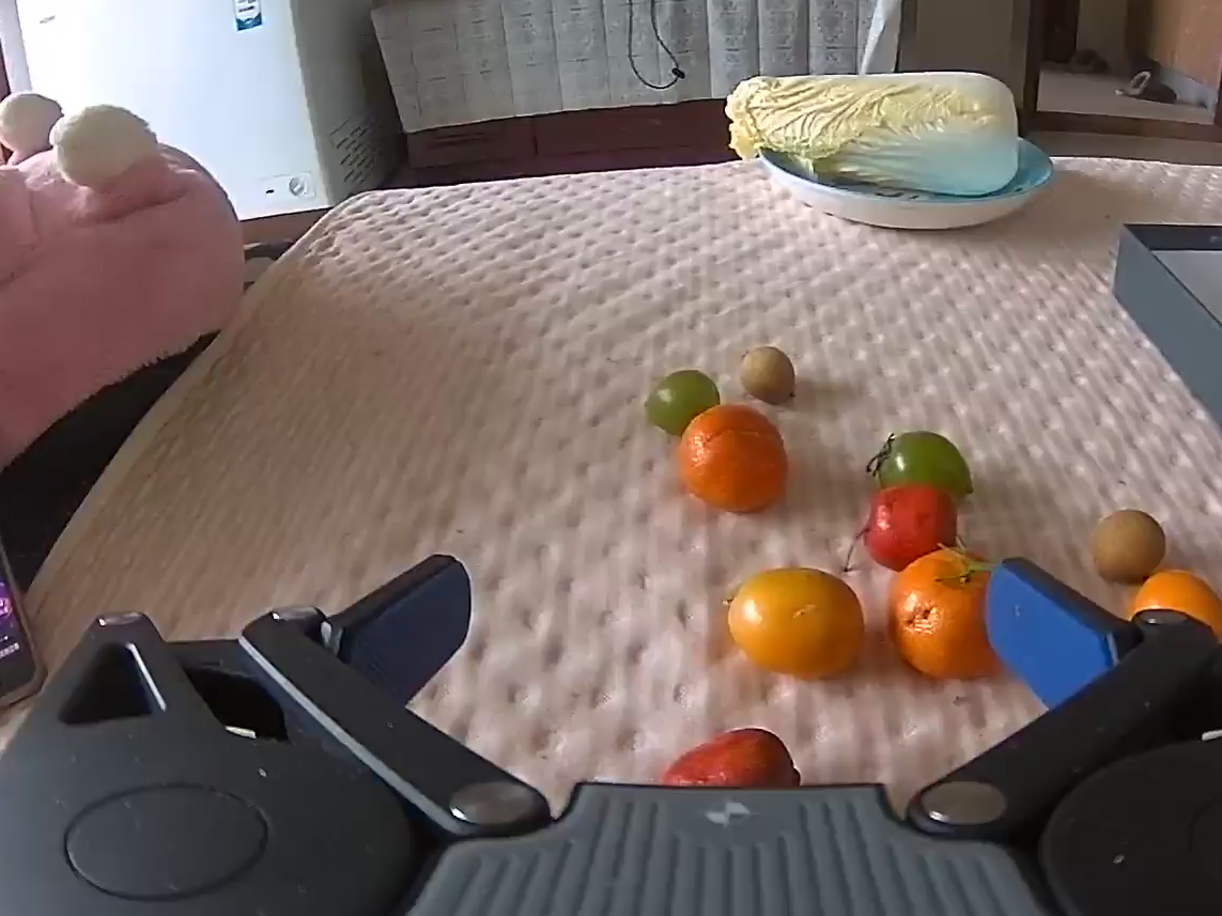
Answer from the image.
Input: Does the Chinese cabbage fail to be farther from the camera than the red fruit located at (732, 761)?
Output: no
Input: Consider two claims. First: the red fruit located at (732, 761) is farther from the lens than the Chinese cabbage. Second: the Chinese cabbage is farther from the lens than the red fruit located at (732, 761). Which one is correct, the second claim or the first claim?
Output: the second claim
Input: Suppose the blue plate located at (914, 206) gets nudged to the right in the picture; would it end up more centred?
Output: no
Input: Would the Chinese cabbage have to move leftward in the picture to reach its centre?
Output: yes
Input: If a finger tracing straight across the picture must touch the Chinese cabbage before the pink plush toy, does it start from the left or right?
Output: right
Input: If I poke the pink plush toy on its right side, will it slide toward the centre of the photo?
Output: no
